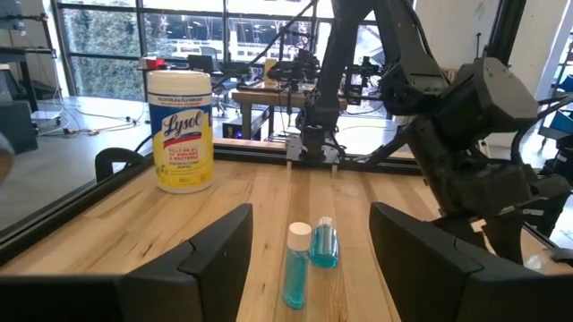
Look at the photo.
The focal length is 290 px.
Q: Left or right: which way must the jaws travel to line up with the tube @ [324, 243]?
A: Right, judging by the image.
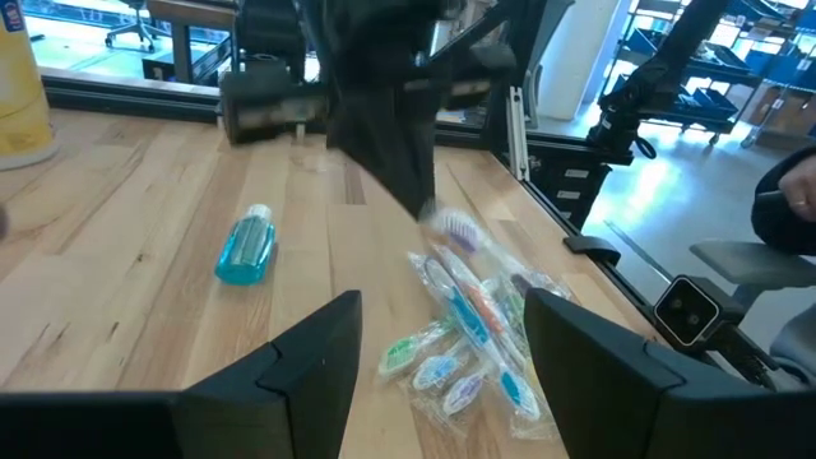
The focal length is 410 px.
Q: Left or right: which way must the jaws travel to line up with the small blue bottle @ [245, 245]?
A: Left, judging by the image.
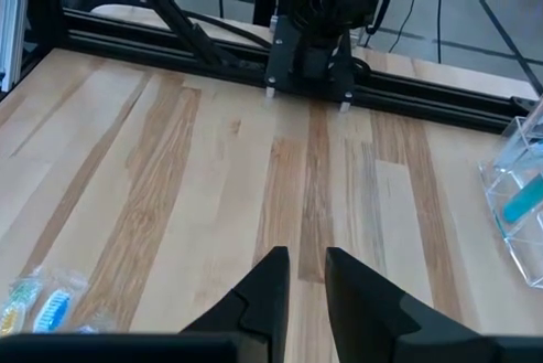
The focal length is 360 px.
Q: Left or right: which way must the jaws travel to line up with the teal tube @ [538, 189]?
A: Right, judging by the image.
